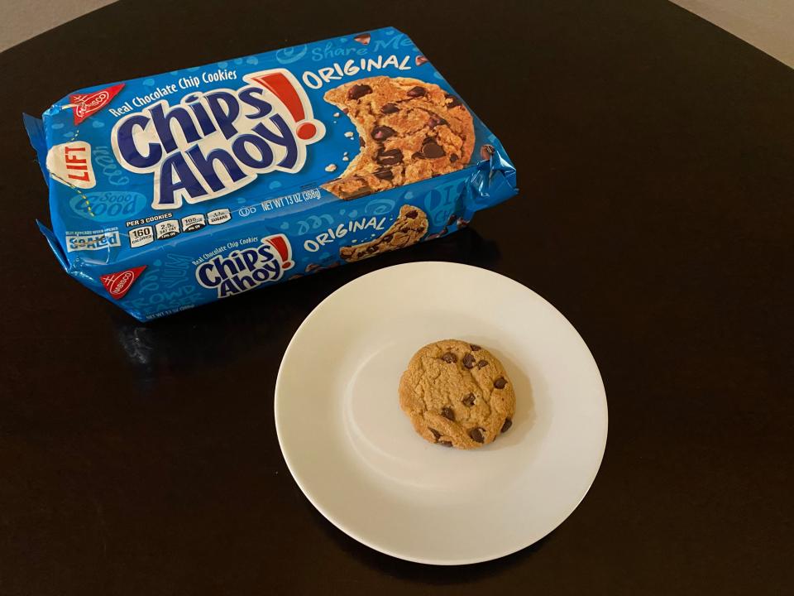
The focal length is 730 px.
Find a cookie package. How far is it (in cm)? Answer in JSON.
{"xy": [259, 170], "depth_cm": 38.6}
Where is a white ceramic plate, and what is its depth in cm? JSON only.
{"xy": [422, 473], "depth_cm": 35.4}
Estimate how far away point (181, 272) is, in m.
0.37
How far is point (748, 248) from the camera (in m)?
0.44
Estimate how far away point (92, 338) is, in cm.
39.4
